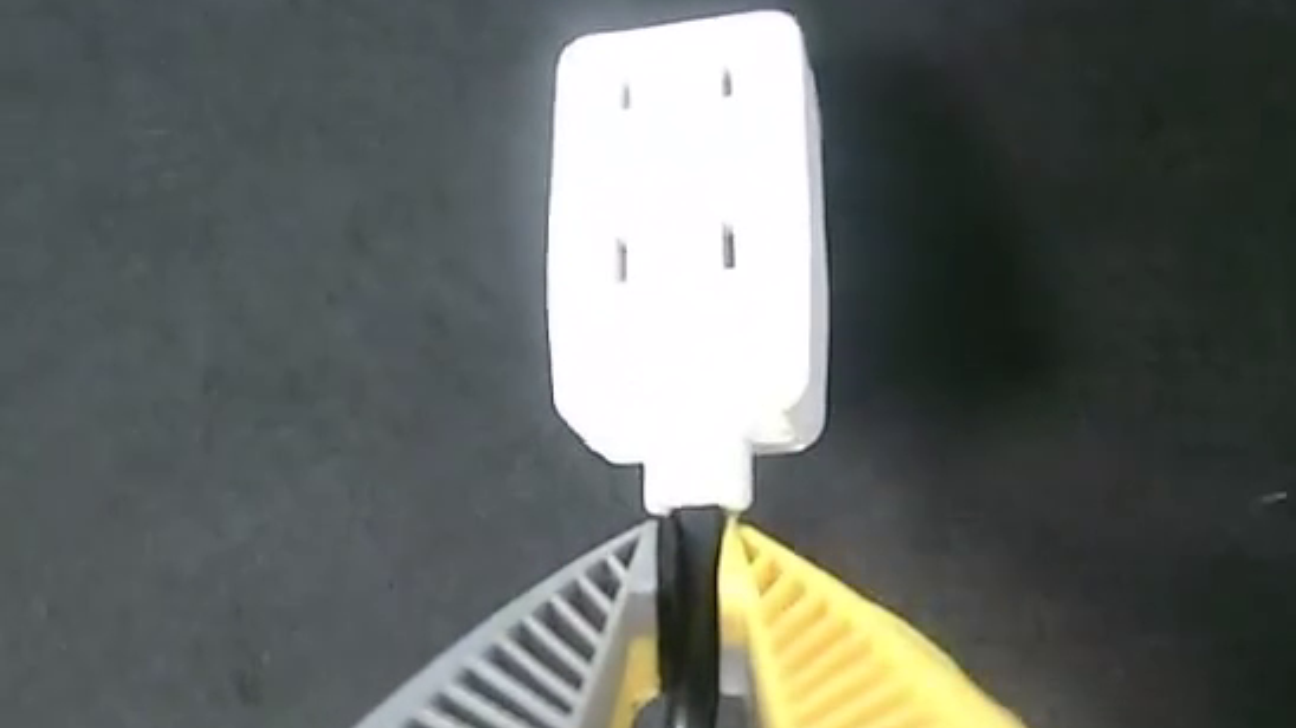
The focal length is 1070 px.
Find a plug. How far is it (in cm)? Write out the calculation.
Pixel: (687, 216)
Edges: (678, 24), (693, 504)
Size in pixels = √((693 − 678)² + (504 − 24)²) = 480 px
Physical size ≈ 5.4 cm
Depth = focal length × physical size / size in pixels = 1070 × 5.4 / 480 = 12.0 cm
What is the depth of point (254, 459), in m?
0.17
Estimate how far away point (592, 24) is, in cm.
15.7
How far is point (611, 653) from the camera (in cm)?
10.5
